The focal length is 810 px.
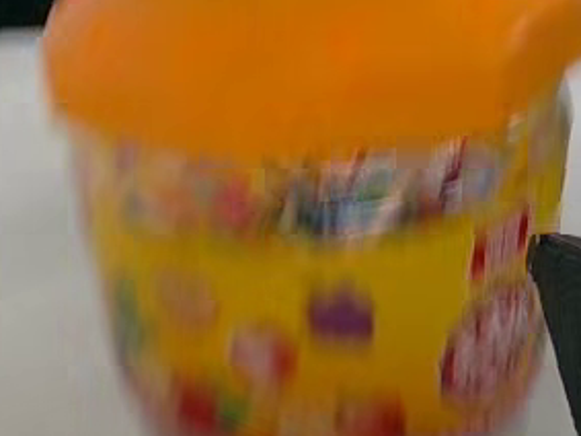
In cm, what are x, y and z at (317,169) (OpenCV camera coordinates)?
(0.5, -1.0, 16.8)

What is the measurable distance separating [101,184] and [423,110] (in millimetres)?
76

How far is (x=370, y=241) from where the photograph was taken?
177mm

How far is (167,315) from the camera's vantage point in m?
0.197

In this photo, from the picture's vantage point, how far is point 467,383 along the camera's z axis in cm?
20.8

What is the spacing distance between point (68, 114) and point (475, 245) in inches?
3.85

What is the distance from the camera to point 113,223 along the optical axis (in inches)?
7.58

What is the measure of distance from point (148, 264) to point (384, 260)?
0.181 ft

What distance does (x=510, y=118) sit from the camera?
171mm

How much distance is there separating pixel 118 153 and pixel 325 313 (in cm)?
5.9

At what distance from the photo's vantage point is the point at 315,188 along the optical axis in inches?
6.71

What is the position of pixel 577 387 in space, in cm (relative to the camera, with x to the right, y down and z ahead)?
(3.2, 1.9, 9.5)

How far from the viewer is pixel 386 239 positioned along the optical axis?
0.581 ft

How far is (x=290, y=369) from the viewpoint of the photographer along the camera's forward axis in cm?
19.5

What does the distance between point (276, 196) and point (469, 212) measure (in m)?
0.042

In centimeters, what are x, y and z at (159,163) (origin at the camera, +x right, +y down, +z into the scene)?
(-2.9, -1.2, 17.5)

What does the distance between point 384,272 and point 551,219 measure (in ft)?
0.165

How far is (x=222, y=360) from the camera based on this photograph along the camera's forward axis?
198 millimetres
